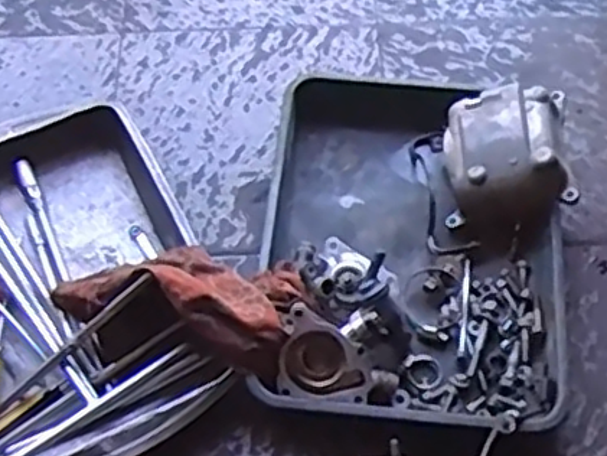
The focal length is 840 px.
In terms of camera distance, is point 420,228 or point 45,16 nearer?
point 420,228

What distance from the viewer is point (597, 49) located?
94.2cm

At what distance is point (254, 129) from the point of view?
2.942 ft

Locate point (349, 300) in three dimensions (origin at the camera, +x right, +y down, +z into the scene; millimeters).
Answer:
(41, 65, 756)

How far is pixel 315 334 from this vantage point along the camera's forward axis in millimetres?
726

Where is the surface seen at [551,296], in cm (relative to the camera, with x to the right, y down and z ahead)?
(22.1, 6.1, 75.8)

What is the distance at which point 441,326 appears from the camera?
2.528 ft

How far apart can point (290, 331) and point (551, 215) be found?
26.8 centimetres

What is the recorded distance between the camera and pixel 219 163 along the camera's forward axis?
0.87m

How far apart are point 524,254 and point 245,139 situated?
30.9cm

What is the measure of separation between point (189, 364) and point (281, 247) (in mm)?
143

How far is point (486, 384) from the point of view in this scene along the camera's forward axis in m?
0.74

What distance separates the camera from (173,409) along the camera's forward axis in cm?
70.4

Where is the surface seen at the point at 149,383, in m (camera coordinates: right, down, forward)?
(-0.134, 0.134, 0.735)

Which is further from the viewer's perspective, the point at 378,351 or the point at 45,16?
the point at 45,16

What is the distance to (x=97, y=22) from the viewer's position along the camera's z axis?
97.1cm

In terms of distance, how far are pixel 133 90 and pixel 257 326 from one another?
361 mm

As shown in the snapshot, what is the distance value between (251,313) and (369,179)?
0.23 m

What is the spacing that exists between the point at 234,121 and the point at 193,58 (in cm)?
10.0

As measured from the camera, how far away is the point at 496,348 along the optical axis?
2.493 ft
